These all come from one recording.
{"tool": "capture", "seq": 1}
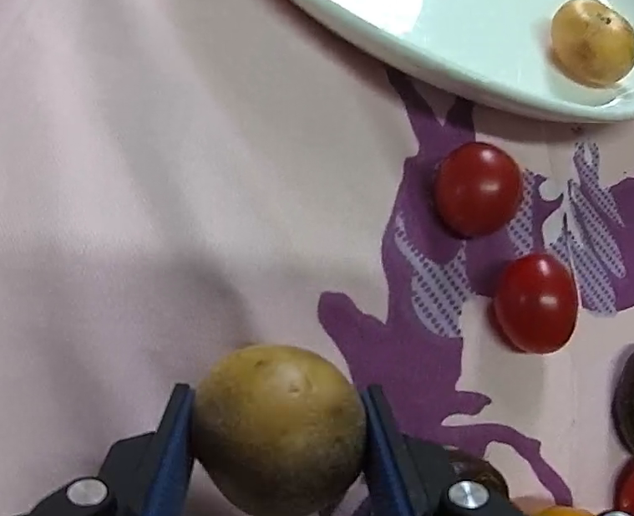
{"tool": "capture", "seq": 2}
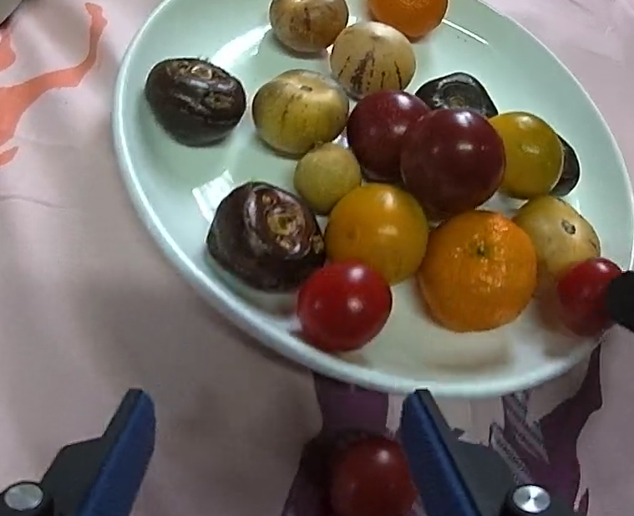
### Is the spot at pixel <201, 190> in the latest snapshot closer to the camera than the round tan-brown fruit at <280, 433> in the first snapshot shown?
Nope

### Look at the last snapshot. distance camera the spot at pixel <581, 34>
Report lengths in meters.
Roughly 0.342 metres

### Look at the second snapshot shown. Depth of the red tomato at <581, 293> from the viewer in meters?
Roughly 0.175 metres

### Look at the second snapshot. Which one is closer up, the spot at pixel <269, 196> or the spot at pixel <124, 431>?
The spot at pixel <124, 431>

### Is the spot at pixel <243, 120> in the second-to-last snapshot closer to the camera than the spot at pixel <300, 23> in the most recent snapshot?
Yep

